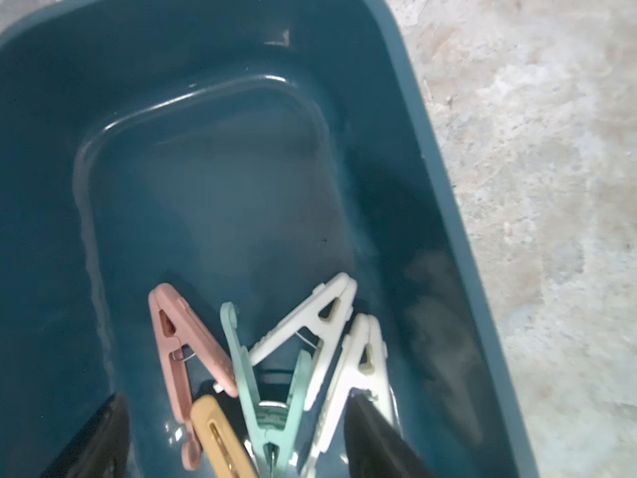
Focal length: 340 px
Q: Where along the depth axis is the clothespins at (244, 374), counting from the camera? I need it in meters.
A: 0.154 meters
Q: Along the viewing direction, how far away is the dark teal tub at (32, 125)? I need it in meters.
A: 0.127 meters
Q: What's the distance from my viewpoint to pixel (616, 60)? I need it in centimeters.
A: 19.9 centimeters
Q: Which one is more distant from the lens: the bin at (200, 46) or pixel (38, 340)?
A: the bin at (200, 46)
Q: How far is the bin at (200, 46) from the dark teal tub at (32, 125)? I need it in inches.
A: 3.3 inches
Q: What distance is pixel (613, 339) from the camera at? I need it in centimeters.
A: 19.3 centimeters
